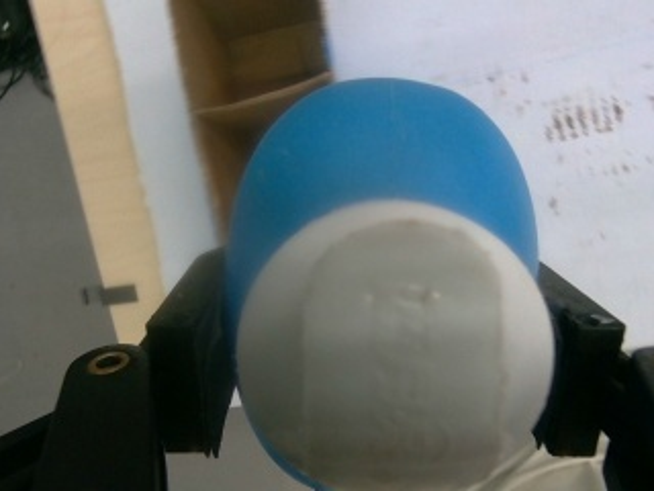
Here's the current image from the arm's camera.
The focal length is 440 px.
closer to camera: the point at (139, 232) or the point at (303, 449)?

the point at (303, 449)

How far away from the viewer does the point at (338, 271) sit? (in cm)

6.1 centimetres

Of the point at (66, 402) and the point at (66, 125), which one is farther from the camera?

the point at (66, 125)

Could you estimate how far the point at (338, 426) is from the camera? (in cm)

6.2 centimetres

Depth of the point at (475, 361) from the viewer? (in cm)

6.1 centimetres

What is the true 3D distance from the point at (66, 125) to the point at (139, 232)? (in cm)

14.5 centimetres

